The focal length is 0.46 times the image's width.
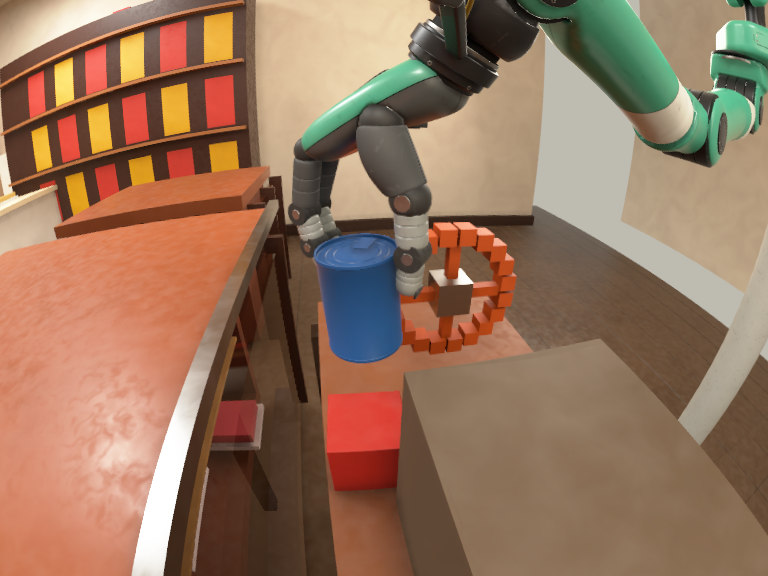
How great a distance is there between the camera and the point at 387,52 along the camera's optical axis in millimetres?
2988

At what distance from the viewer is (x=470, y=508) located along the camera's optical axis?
0.162 m

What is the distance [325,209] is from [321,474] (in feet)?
4.092

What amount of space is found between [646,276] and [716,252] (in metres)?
1.499

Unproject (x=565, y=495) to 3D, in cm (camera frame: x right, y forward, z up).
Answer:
(10.7, 16.1, -12.2)

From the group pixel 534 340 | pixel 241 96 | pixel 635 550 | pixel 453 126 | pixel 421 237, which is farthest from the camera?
pixel 453 126

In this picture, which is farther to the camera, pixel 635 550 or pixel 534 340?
pixel 534 340

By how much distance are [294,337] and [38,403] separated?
1.039 m

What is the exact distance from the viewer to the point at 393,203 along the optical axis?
233 millimetres

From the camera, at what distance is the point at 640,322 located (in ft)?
7.076

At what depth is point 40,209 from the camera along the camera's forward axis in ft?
7.182

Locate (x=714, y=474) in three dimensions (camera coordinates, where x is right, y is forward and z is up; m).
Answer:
(0.235, 0.142, -0.133)

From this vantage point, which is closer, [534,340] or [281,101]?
[534,340]

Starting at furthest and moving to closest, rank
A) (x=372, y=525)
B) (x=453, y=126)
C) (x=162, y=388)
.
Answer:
1. (x=453, y=126)
2. (x=162, y=388)
3. (x=372, y=525)

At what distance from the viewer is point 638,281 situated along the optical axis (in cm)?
276.8

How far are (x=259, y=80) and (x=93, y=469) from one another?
11.803ft

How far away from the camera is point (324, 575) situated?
0.866 m

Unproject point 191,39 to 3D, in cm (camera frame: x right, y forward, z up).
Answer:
(-165.4, 214.8, 213.6)

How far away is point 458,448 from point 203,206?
1.602 meters

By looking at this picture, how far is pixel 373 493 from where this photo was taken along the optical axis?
0.380 metres

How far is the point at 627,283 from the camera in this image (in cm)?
272.8

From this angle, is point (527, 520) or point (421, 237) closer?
point (527, 520)

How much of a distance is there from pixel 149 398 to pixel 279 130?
3390 mm
